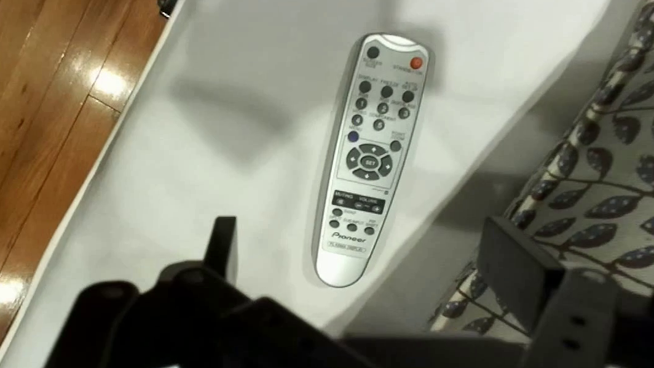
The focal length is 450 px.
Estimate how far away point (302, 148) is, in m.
0.30
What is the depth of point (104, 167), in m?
0.31
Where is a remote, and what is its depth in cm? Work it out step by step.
Position in the image: (386, 71)
Edges: (335, 286), (395, 35)
Size in the image = sqrt((395 - 335)**2 + (286 - 35)**2) = 258 px
True size ~ 17.4 cm
Depth = focal length * true size / size in the image = 450 * 17.4 / 258 = 30.3 cm
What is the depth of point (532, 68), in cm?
29.2
